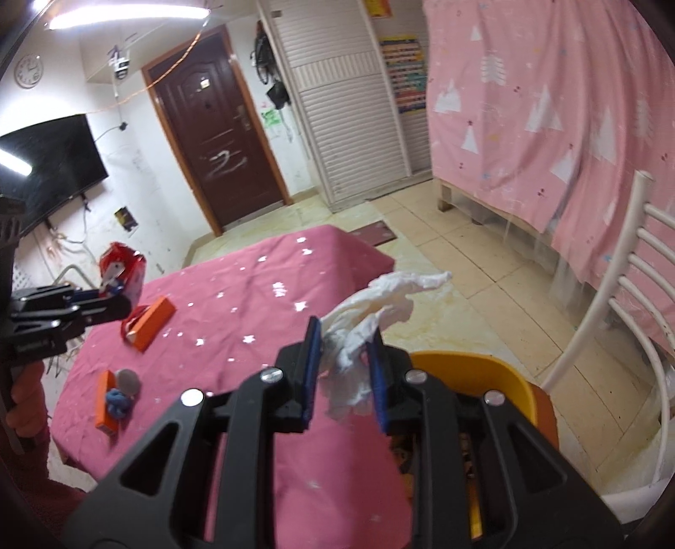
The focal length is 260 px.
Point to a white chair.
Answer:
(612, 304)

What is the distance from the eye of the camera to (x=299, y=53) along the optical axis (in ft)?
4.470

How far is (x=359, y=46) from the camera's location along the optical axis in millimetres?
1419

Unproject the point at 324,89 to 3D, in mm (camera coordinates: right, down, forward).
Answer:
(-129, -1277, 1561)

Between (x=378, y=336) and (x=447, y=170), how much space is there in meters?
1.572

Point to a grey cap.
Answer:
(128,381)

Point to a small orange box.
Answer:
(106,399)

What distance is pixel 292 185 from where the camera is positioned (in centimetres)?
252.8

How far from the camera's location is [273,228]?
7.437 feet

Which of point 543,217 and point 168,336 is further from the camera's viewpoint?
point 543,217

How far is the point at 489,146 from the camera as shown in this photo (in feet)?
3.391

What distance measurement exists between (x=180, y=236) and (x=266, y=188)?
102.0cm

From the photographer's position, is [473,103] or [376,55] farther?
[376,55]

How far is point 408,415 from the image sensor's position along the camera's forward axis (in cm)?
6.6

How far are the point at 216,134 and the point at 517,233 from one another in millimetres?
2539

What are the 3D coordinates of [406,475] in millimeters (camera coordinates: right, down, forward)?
(105, 338, 310)

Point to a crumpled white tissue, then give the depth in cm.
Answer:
(376, 308), 12.1 cm

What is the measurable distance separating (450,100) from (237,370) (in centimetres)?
153.8

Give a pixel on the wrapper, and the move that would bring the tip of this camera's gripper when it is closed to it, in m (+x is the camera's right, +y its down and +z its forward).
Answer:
(120, 270), offset (-0.170, -0.033, 0.015)

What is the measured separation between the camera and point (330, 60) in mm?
1444

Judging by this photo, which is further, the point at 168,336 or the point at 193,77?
the point at 193,77

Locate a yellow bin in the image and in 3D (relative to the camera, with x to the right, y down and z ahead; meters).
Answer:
[477, 372], at (0.171, 0.134, 0.278)

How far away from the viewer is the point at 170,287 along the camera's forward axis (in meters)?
0.381
